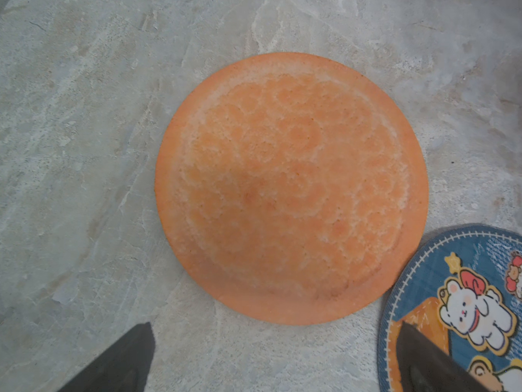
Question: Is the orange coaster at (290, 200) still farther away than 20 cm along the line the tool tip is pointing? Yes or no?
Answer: no

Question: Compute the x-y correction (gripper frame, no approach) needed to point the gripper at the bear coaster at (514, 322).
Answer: 16.6 cm to the right and 7.6 cm down

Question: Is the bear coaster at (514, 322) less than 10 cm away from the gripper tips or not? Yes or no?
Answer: no

